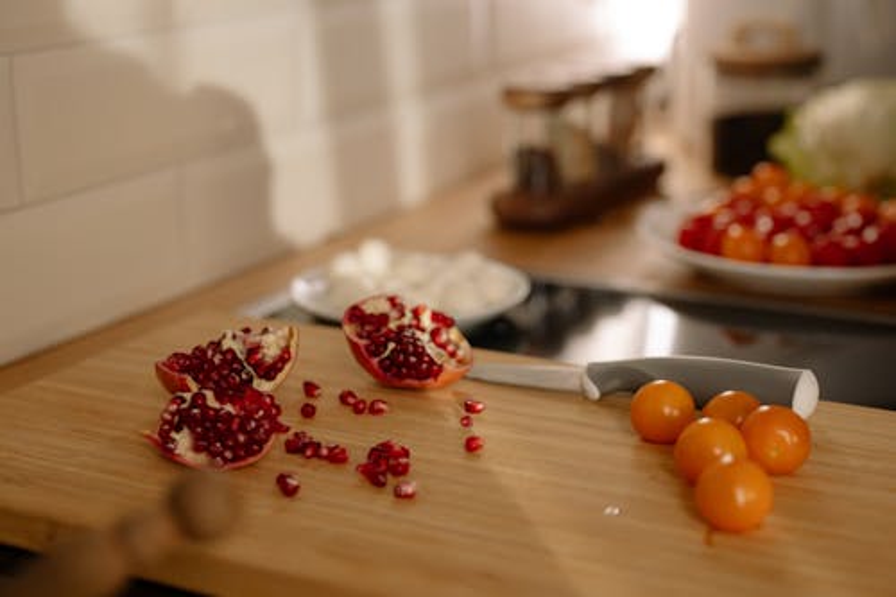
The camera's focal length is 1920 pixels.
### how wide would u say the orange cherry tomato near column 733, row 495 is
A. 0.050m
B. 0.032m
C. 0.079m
B

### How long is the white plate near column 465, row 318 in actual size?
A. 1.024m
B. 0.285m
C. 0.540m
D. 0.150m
D

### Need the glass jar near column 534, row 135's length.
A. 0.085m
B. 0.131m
A

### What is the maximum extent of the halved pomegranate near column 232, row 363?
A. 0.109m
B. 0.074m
B

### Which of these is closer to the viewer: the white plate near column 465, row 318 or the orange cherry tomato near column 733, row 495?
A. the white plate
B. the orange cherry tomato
B

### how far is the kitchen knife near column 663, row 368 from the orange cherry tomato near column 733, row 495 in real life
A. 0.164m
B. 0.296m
A

